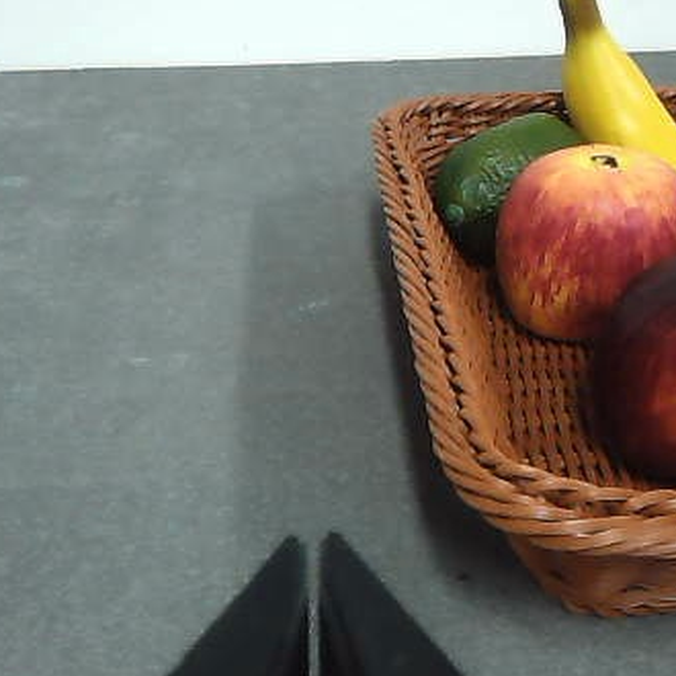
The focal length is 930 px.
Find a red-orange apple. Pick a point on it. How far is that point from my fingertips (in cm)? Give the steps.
Where the fingertips would meet: at (322, 562), depth ≈ 12.3 cm
Red-orange apple: at (593, 214), depth ≈ 32.3 cm
Ahead = object depth − fingertip depth = 32.3 − 12.3 = 20.0 cm
Right of the fingertips ≈ 9.5 cm
Down from the fingertips ≈ -7.3 cm
Distance = √(ahead² + right² + down²) = √(20.0² + 9.5² + (-7.3)²) = 23.3 cm
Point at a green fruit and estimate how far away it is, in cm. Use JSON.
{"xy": [474, 179], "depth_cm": 38.9}
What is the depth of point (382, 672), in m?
0.086
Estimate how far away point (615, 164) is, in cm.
33.4
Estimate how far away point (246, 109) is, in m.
0.628
